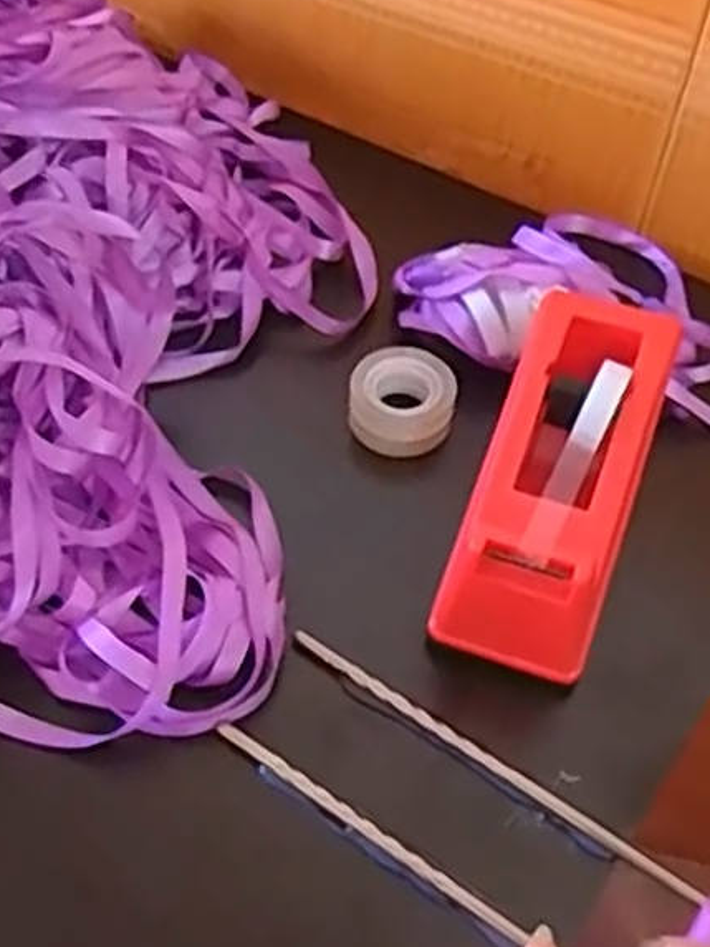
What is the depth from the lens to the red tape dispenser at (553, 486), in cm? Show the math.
Opposite edges: (618, 301), (498, 664)
True span across the line of sight: about 15.4 cm
Apparent span = sqrt((618 - 498)^2 + (664 - 301)^2) = 382 px
Focal length: about 1060 px
Distance = focal length * true span / apparent span = 1060 * 15.4 / 382 = 42.7 cm
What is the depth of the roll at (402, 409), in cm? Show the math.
Opposite edges: (402, 345), (402, 460)
True span across the line of sight: about 5.3 cm
Apparent span = 460 - 345 = 115 px
Distance = focal length * true span / apparent span = 1060 * 5.3 / 115 = 48.9 cm
